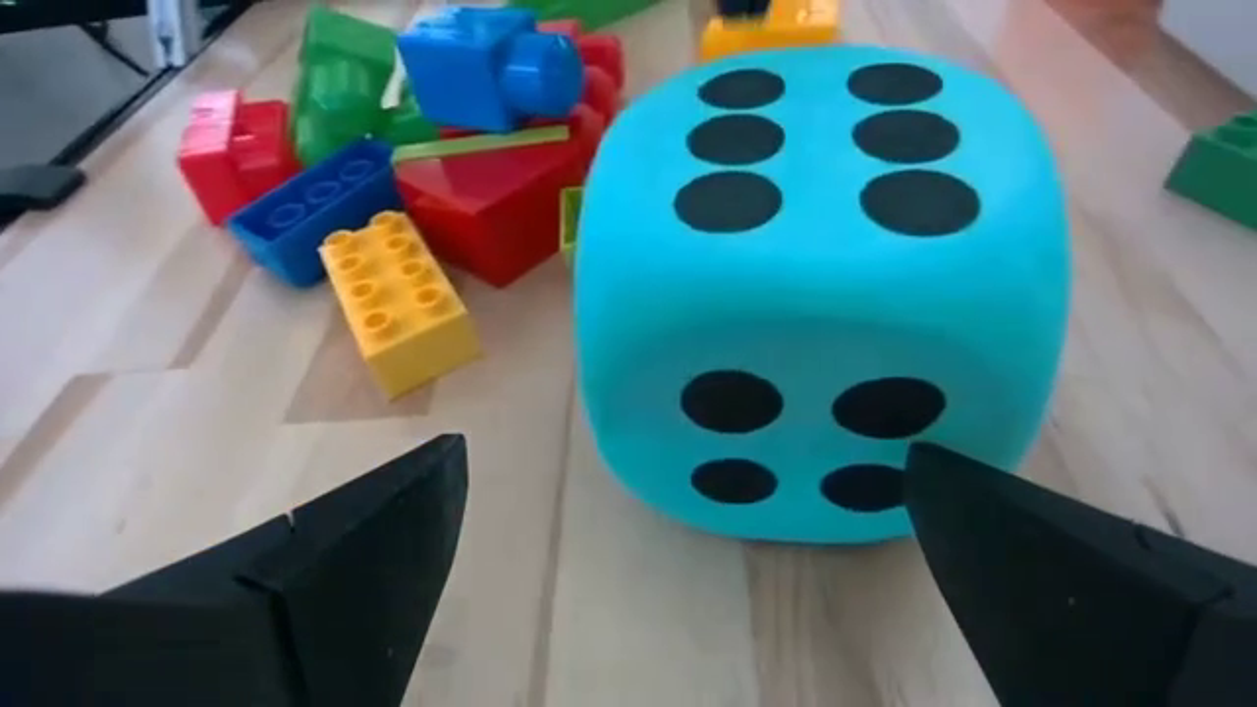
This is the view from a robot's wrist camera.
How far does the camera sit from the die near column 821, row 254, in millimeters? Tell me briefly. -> Around 91 millimetres.
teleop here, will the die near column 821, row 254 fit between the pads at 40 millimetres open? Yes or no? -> No
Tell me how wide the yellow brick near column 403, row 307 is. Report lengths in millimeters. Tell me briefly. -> Approximately 31 millimetres.
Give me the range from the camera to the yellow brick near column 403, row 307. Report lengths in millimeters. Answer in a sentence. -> It's 189 millimetres away.
